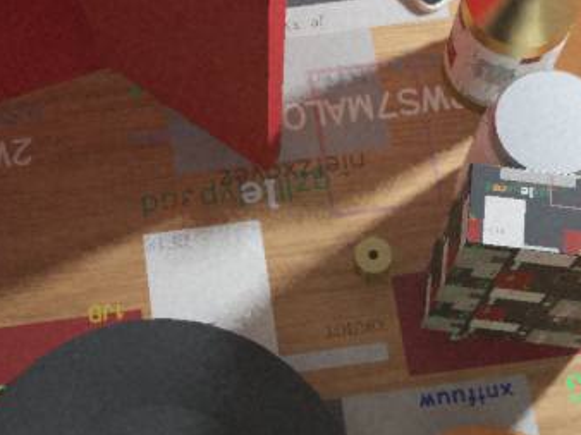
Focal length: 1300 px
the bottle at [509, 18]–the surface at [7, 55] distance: 32 centimetres
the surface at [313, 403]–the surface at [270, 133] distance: 16 centimetres
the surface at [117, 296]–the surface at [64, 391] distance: 7 centimetres
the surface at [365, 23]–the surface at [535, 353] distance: 23 centimetres
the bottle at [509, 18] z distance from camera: 71 centimetres
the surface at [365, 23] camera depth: 84 centimetres
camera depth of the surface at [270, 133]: 74 centimetres
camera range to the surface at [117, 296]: 78 centimetres
